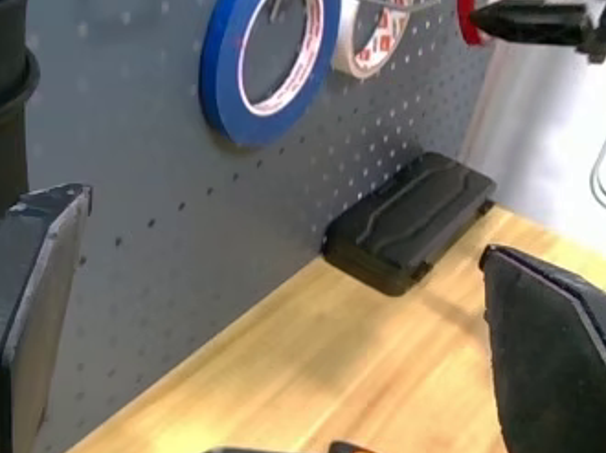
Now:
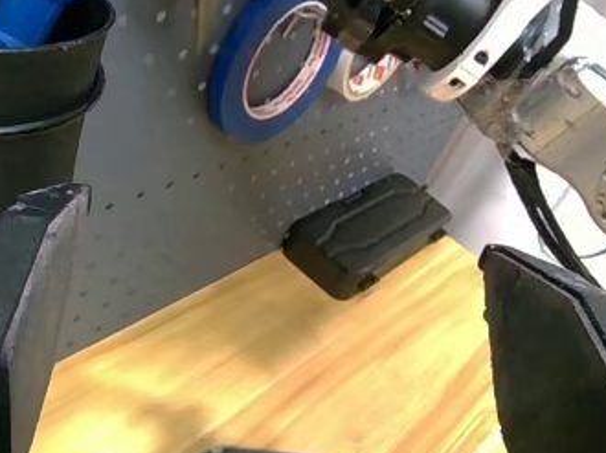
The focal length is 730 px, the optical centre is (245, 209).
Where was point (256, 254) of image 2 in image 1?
[296, 265]
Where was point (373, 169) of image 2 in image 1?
[402, 152]
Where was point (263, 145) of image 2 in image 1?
[276, 145]
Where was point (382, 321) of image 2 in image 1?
[447, 310]
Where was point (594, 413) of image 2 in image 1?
on the gripper
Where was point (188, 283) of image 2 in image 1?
[227, 310]
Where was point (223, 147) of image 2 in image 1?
[231, 154]
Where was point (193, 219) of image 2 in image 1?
[217, 239]
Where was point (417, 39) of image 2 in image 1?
moved
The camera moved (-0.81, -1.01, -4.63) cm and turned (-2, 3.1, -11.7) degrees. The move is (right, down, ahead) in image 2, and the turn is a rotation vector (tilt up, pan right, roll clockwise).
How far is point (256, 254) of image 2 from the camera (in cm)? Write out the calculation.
Same point in image 1: (296, 265)
Lens distortion: small
Without the rotation = (296, 265) rotated by (2, -3.1, 11.7) degrees = (247, 245)
Disparity in x = 247 - 256 = -9 px, too small to triangulate
Depth ≈ 61.4 cm
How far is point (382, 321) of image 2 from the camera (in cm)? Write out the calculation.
Same point in image 1: (447, 310)
Lens distortion: small
Without the rotation = (447, 310) rotated by (2, -3.1, 11.7) degrees = (383, 317)
Disparity in y = 317 - 321 = -4 px, too small to triangulate
Depth ≈ 60.7 cm
